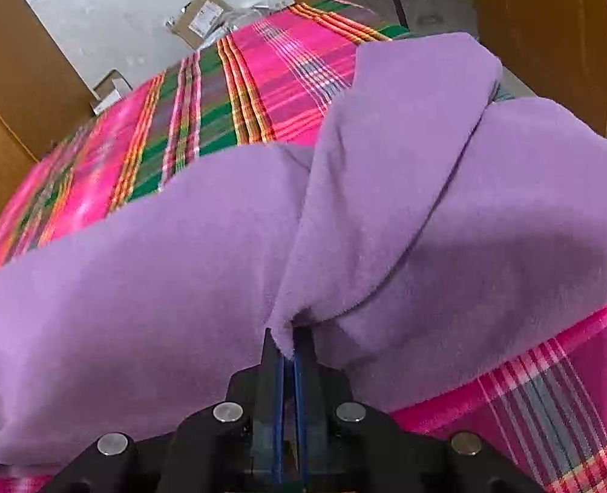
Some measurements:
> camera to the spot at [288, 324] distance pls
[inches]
4.1 inches
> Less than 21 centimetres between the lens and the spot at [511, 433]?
Yes
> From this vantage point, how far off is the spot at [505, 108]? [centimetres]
15.9 centimetres
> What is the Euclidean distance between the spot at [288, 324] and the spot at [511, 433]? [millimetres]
88 millimetres
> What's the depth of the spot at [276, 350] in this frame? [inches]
3.9 inches
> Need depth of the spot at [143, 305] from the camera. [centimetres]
14.7 centimetres
